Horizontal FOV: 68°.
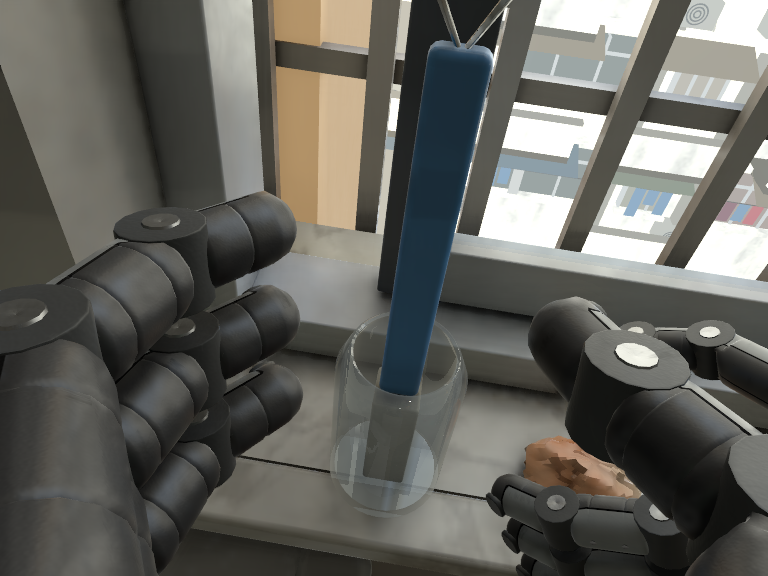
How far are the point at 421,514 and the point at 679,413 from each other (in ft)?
0.935

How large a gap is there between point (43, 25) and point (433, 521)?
32.3cm

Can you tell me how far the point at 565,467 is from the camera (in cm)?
36.0

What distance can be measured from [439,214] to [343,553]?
0.231 m

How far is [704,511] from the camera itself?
0.088 m

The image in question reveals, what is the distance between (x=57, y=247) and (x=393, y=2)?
1.034ft

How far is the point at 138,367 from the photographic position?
10.2 cm

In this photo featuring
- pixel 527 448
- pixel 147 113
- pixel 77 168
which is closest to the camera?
pixel 77 168

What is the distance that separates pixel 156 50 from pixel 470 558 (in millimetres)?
329

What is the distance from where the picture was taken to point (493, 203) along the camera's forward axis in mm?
14526

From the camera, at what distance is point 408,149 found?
35.0cm

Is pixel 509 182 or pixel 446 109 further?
pixel 509 182

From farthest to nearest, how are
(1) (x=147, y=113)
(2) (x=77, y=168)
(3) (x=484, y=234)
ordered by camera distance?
(3) (x=484, y=234), (1) (x=147, y=113), (2) (x=77, y=168)

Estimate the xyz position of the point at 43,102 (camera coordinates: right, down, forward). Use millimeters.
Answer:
(-137, -74, 228)

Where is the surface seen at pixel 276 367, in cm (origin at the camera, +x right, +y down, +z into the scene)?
(-2.7, 2.0, 14.3)

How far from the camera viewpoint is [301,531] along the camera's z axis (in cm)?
33.9

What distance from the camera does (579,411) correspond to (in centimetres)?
11.3

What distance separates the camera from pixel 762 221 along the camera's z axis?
44.697 ft

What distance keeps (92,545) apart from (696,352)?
0.286 metres

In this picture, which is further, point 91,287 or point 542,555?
point 542,555

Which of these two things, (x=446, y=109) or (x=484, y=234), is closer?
(x=446, y=109)

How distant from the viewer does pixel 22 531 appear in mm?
46

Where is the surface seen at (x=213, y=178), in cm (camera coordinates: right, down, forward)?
(-10.0, -6.5, 33.4)
